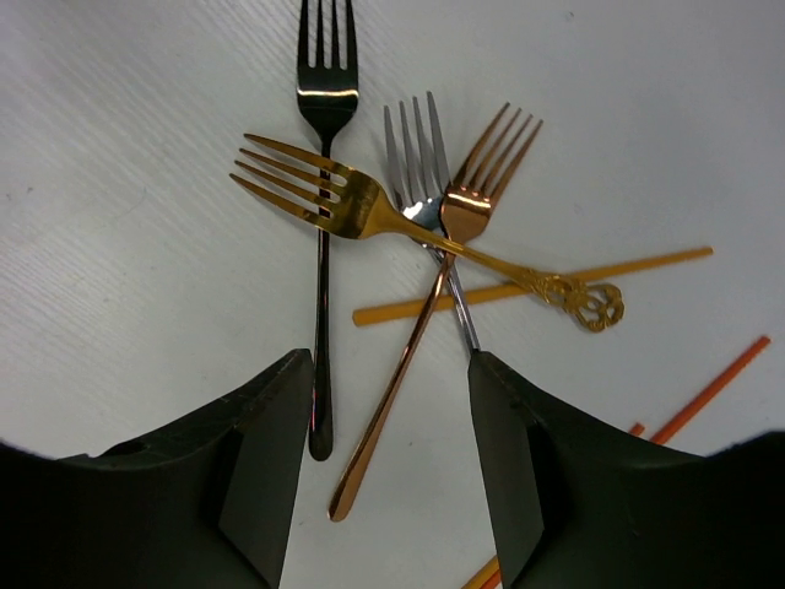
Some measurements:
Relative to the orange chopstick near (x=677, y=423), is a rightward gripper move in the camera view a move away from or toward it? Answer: toward
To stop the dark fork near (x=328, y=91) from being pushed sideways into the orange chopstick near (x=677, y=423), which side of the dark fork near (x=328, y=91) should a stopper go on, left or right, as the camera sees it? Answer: right
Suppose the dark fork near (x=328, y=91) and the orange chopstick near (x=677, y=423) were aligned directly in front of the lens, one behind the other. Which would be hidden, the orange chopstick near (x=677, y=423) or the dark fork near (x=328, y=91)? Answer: the orange chopstick
